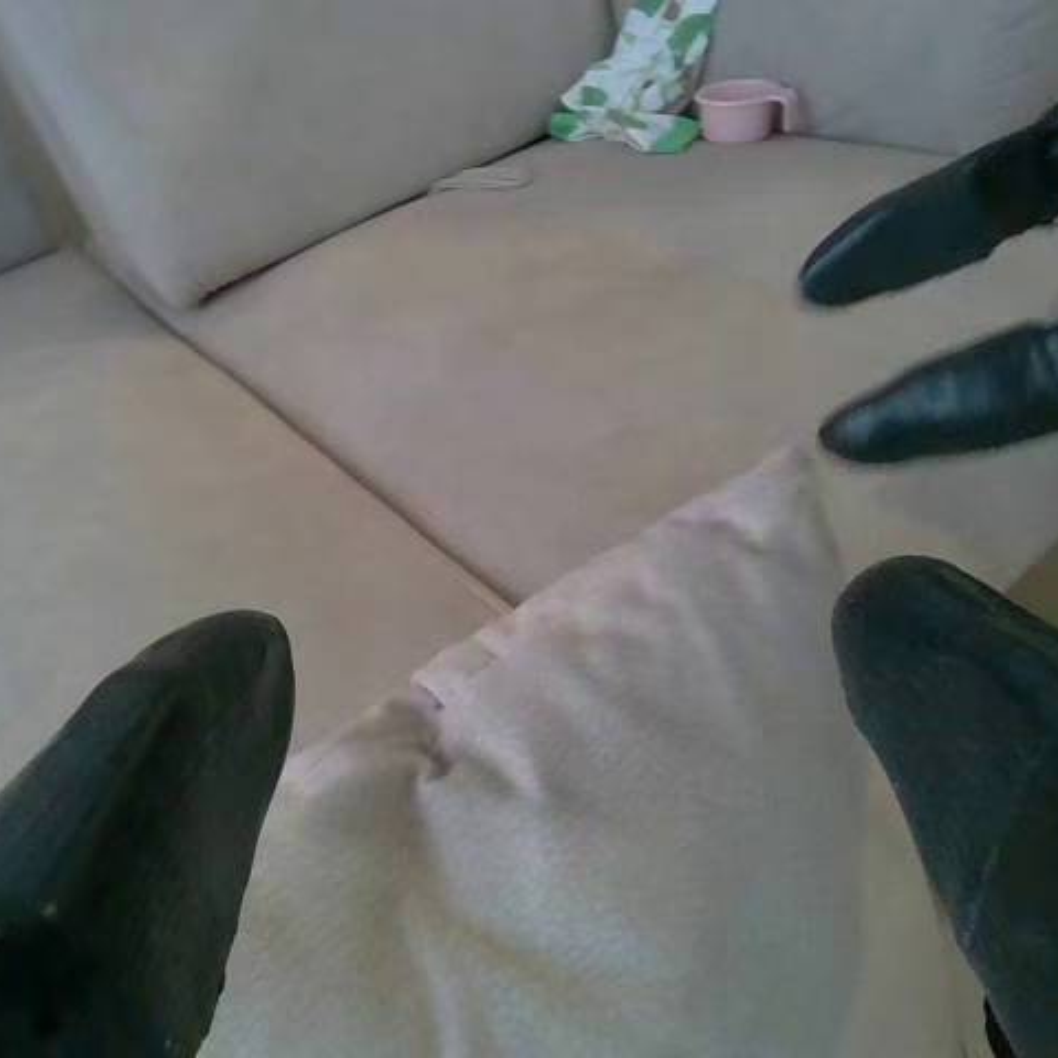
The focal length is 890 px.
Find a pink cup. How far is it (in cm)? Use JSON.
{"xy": [746, 106], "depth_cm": 82.4}
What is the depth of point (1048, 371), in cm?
19.0
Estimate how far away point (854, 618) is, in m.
0.10
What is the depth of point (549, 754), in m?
0.23
